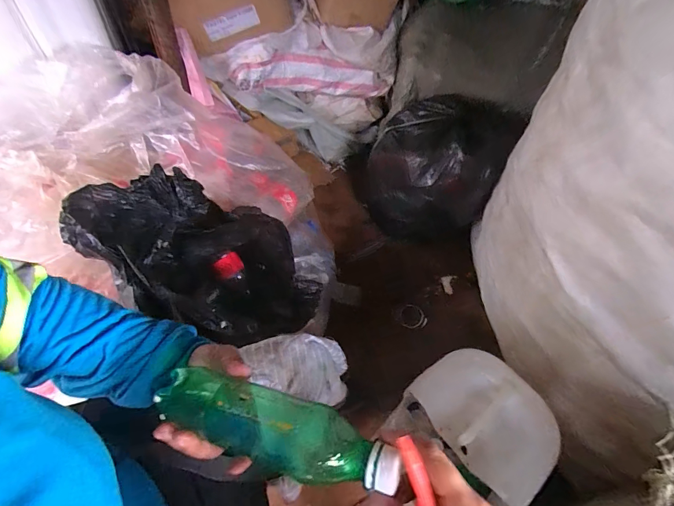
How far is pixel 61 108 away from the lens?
0.837 m

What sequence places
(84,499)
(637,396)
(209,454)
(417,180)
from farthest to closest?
1. (417,180)
2. (637,396)
3. (209,454)
4. (84,499)

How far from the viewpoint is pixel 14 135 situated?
819 mm

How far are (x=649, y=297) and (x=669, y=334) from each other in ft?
0.183

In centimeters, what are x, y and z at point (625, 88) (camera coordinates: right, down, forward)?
(36.0, -20.6, 46.0)

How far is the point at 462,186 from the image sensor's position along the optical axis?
3.476ft

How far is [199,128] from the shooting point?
0.865 metres

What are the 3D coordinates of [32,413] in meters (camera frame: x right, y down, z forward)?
(-0.187, 0.099, 0.225)

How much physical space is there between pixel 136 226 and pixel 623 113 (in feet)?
2.590

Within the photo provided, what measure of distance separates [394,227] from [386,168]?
21.1 centimetres

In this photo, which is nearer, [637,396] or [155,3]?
[637,396]

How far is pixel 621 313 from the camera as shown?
57.1cm

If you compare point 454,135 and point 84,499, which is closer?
point 84,499

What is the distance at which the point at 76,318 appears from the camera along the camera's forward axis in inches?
13.48

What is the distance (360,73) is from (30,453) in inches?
48.20

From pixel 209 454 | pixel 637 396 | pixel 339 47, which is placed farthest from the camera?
pixel 339 47

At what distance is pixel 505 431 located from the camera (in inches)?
23.48

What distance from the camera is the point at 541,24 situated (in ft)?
3.483

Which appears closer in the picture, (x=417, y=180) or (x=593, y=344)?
(x=593, y=344)

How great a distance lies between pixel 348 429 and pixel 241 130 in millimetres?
851

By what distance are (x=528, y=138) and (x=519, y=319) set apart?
382 millimetres

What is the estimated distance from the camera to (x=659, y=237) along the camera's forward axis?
0.462 metres

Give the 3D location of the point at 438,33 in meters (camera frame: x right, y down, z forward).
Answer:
(0.315, -0.681, 1.140)
